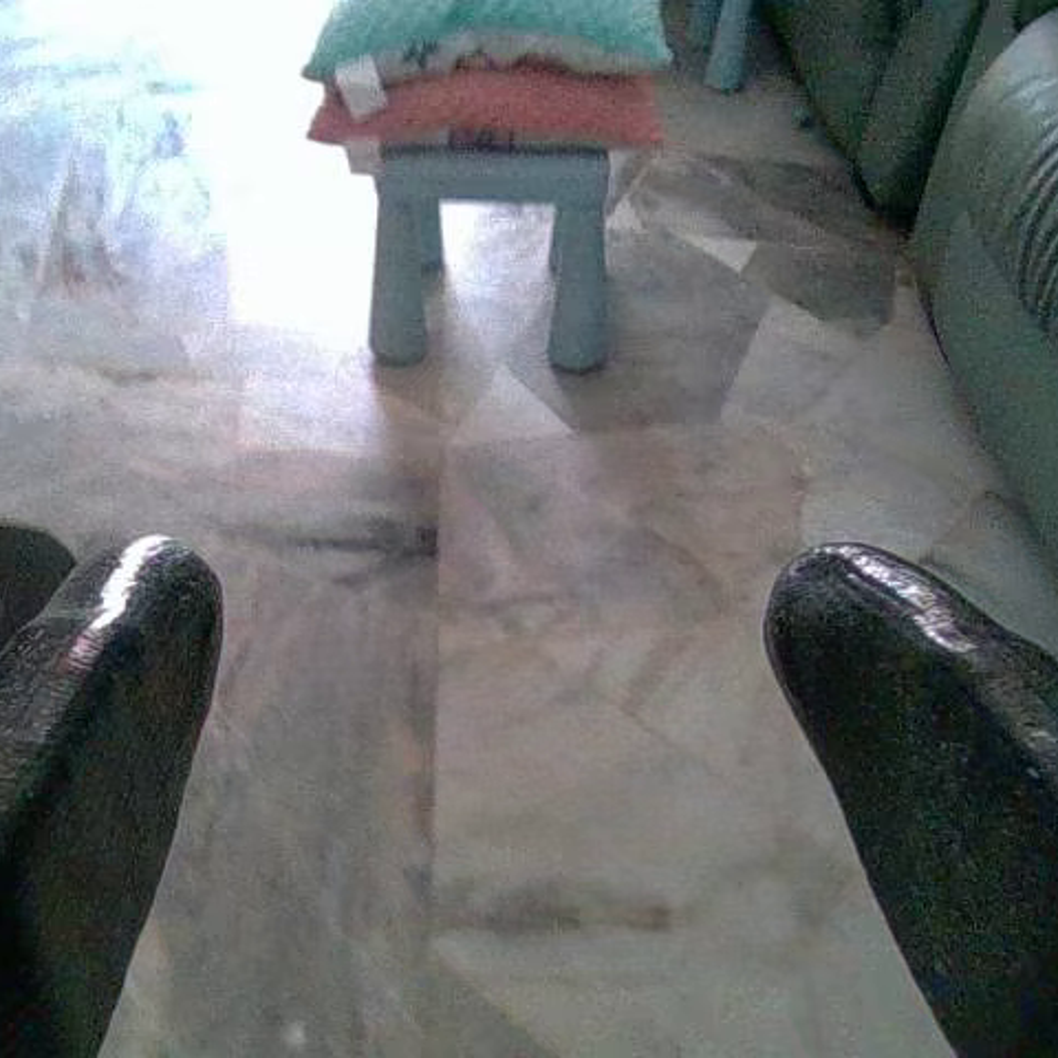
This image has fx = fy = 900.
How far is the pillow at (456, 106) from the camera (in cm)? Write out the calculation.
Physical size: about 40.2 cm
Opposite edges: (323, 105), (658, 110)
Apparent size = sqrt((658 - 323)^2 + (110 - 105)^2) = 335 px
Distance from the camera = focal length * physical size / apparent size = 900 * 40.2 / 335 = 108.0 cm
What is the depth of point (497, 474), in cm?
116.4
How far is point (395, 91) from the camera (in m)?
1.077
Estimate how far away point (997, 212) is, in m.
0.985
